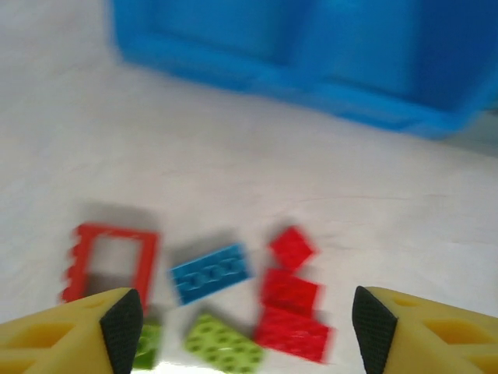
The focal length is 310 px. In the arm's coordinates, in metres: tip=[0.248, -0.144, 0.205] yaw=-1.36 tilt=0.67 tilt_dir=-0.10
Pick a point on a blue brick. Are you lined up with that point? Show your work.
Blue brick: pixel (210, 273)
Spot straight below the gripper: (198, 266)
Error right in the image ≈ 0.010 m
Error up in the image ≈ -0.005 m
Image right, in the arm's axes = (cos(yaw), sin(yaw)) = (cos(-1.36), sin(-1.36)) = (0.209, -0.978)
Image up, in the arm's axes = (-sin(yaw), cos(yaw)) = (0.978, 0.209)
Move = error right · image right + error up · image up = 0.010 · (0.209, -0.978) + (-0.005) · (0.978, 0.209) = (-0.003, -0.011) m
New position = tip + move = (0.248, -0.144) + (-0.003, -0.011) = (0.245, -0.155) m
Length of the move = √((-0.003)² + (-0.011)²) = 0.011 m
Lined up (within 0.02 m)? 0.011 < 0.02, so yes
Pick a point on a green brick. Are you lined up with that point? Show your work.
Green brick: pixel (222, 344)
Spot straight below the gripper: (198, 266)
Error right in the image ≈ 0.020 m
Error up in the image ≈ -0.061 m
Image right, in the arm's axes = (cos(yaw), sin(yaw)) = (cos(-1.36), sin(-1.36)) = (0.209, -0.978)
Image up, in the arm's axes = (-sin(yaw), cos(yaw)) = (0.978, 0.209)
Move = error right · image right + error up · image up = 0.020 · (0.209, -0.978) + (-0.061) · (0.978, 0.209) = (-0.055, -0.032) m
New position = tip + move = (0.248, -0.144) + (-0.055, -0.032) = (0.193, -0.176) m
Length of the move = √((-0.055)² + (-0.032)²) = 0.064 m
Lined up (within 0.02 m)? 0.064 ≥ 0.02, so no
